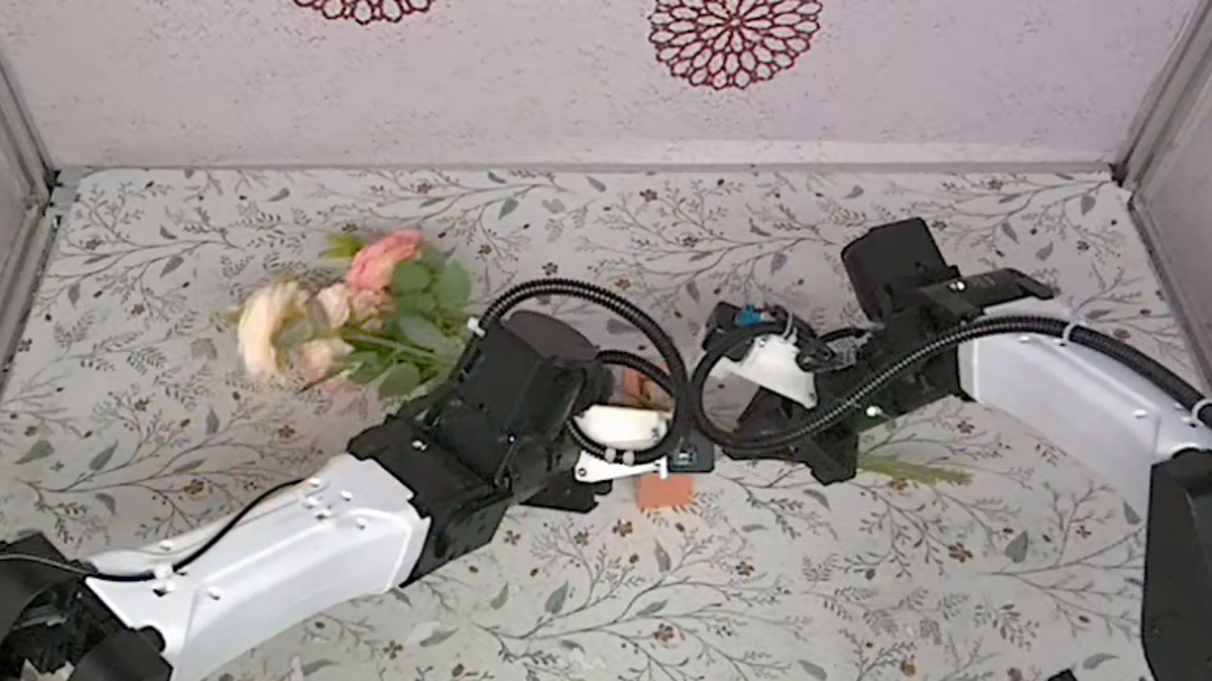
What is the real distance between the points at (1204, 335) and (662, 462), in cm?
72.8
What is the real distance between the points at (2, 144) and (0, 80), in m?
0.08
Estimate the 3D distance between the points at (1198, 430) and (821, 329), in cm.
31.4
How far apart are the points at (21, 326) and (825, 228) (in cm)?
81.0
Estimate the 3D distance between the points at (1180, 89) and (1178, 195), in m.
0.12
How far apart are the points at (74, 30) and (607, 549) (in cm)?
71.6
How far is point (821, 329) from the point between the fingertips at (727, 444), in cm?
13.7
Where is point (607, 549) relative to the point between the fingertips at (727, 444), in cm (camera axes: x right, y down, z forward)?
-9.2, 9.3, 4.7
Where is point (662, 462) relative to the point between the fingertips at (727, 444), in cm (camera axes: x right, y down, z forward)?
-7.1, -1.3, -17.5
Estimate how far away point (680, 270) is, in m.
1.16
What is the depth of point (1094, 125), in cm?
124.3
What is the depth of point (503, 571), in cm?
95.3
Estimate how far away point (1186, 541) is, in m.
0.51
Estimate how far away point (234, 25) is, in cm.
113.4
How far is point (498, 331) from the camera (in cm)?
66.3
